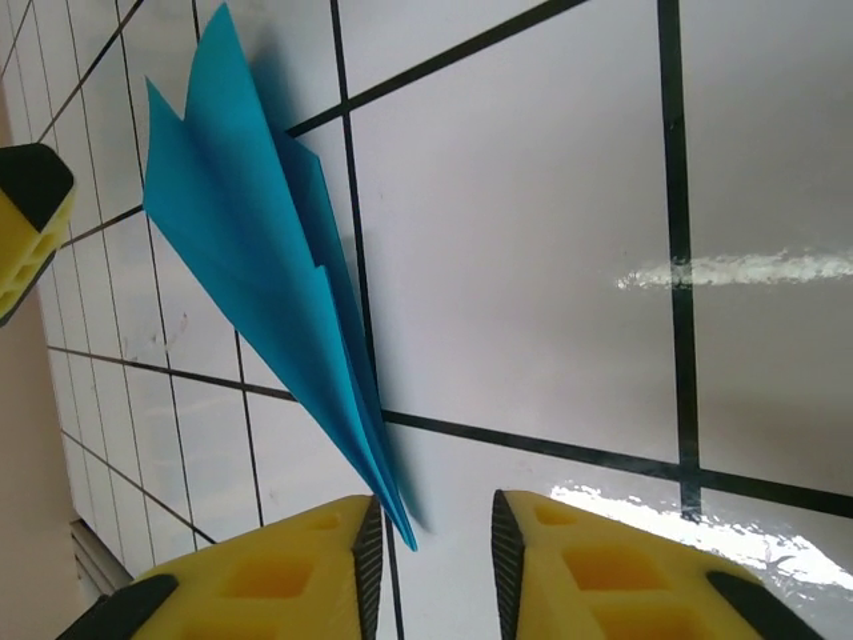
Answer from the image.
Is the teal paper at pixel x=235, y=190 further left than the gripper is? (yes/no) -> yes
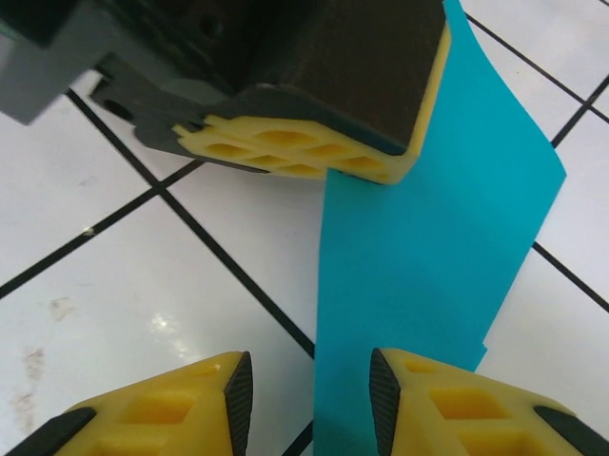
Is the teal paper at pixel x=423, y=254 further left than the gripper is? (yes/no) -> no
